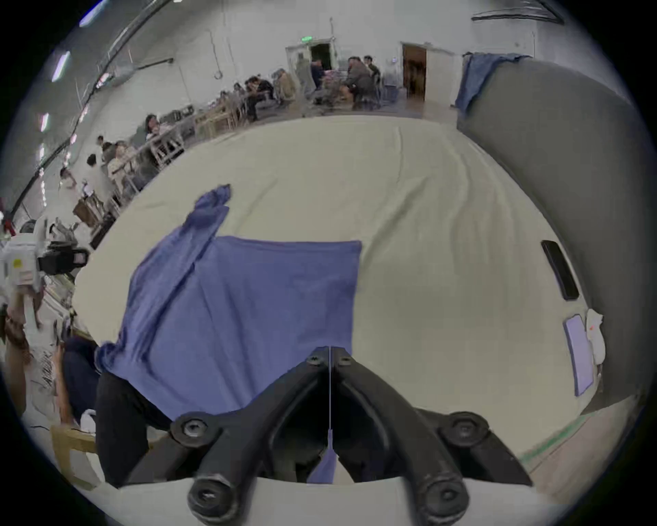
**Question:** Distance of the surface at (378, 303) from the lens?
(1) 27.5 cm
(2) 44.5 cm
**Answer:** 1

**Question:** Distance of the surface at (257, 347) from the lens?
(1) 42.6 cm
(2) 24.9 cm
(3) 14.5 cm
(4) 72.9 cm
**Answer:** 2

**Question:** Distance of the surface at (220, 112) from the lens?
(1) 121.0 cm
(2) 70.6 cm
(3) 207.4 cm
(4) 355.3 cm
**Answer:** 4

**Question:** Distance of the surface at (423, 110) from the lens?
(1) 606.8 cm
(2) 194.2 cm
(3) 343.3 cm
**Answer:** 3

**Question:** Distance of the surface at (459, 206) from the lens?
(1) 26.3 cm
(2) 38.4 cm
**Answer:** 2

